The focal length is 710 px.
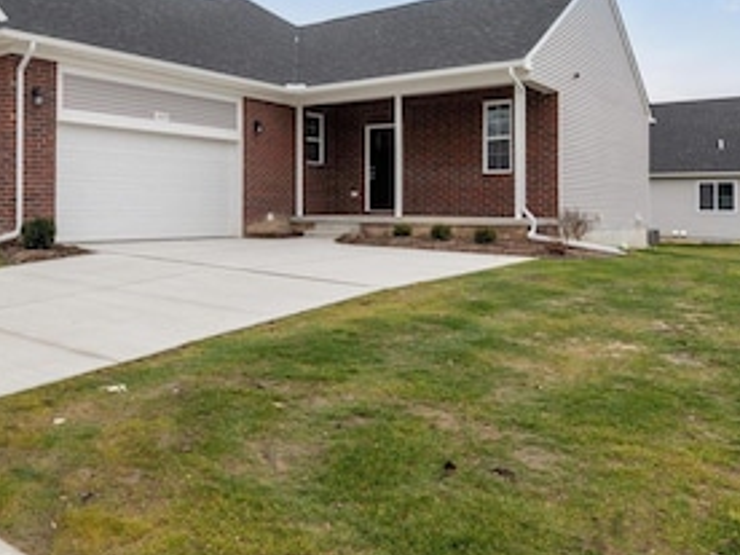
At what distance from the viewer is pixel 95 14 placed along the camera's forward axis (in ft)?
43.0

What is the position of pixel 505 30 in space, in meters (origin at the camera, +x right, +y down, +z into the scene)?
(2.75, -5.37, 15.84)

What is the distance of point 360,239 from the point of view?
15.2 m

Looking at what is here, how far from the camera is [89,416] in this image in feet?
13.3

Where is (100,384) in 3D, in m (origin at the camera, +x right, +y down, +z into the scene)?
(-1.86, 0.74, 4.67)

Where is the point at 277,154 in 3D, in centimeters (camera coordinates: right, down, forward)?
(-229, -301, 1679)

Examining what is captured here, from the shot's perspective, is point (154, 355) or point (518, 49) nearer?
point (154, 355)

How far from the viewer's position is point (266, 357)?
5390mm

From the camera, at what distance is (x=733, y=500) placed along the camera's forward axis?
3.72 meters

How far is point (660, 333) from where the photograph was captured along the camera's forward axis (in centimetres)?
711

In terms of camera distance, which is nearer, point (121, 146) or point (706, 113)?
point (121, 146)

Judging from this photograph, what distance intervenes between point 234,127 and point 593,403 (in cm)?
1214

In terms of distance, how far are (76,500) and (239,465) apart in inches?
32.2

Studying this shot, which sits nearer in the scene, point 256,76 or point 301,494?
point 301,494

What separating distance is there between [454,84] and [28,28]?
8623 mm

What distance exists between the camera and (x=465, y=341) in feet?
20.4

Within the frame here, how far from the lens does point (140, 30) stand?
13.9 metres

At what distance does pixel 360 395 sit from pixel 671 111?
34.1 metres

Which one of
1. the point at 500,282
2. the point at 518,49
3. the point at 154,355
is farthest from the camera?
the point at 518,49

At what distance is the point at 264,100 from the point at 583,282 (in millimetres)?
9066

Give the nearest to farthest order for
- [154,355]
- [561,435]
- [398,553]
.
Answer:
1. [398,553]
2. [561,435]
3. [154,355]

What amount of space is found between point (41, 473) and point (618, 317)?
5.94 meters

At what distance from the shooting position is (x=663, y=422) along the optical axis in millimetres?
4675
